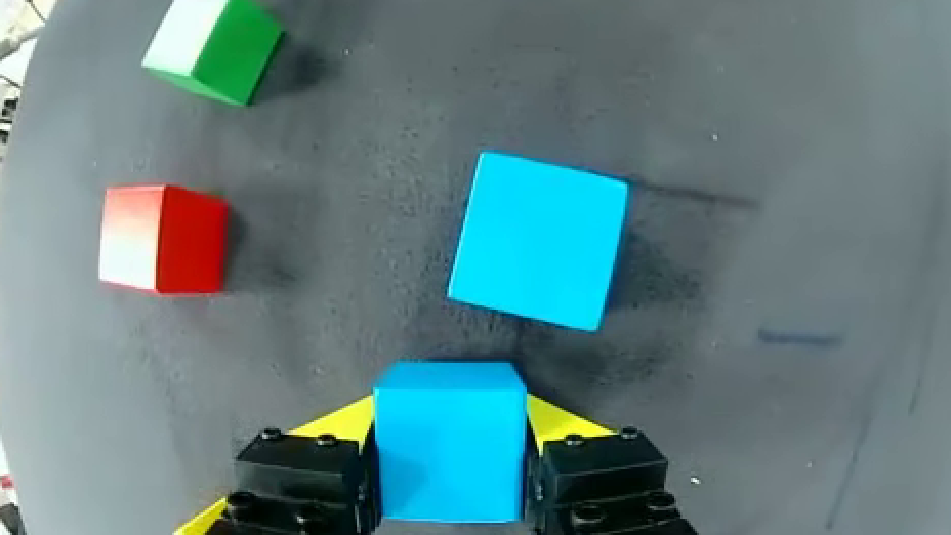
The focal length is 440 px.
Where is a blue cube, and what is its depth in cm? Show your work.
Location: (542, 230)
Endpoints: (463, 223), (613, 258)
Apparent size = √((613 − 463)² + (258 − 223)²) = 154 px
Actual size ≈ 2.9 cm
Depth = focal length × actual size ÷ apparent size = 440 × 2.9 ÷ 154 = 8.3 cm
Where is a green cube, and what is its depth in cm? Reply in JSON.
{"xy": [214, 42], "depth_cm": 9.9}
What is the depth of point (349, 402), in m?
0.114
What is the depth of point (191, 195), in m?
0.107
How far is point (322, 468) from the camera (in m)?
0.063
